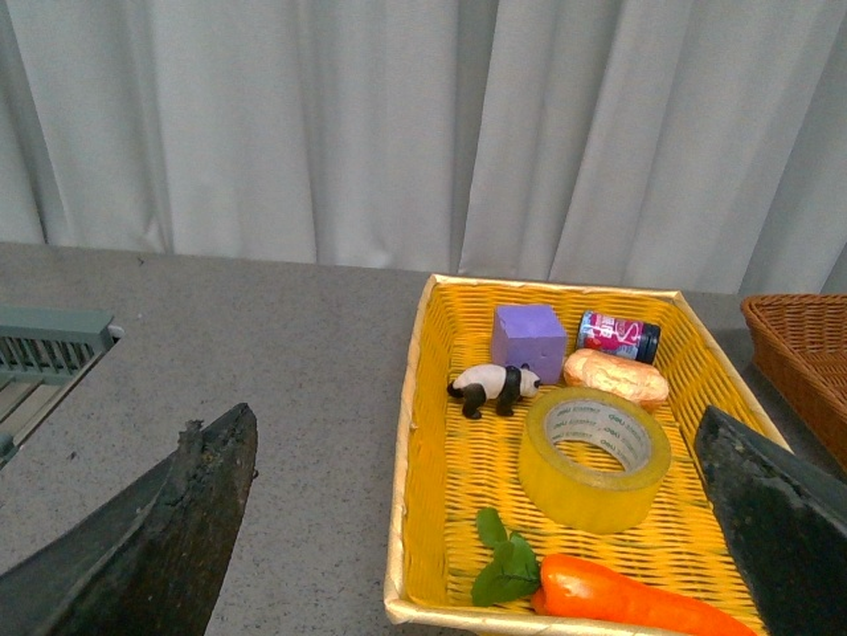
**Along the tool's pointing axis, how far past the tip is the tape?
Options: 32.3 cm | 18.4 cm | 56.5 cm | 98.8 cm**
18.4 cm

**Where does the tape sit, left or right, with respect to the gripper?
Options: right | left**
right

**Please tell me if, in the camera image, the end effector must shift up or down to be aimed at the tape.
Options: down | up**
down

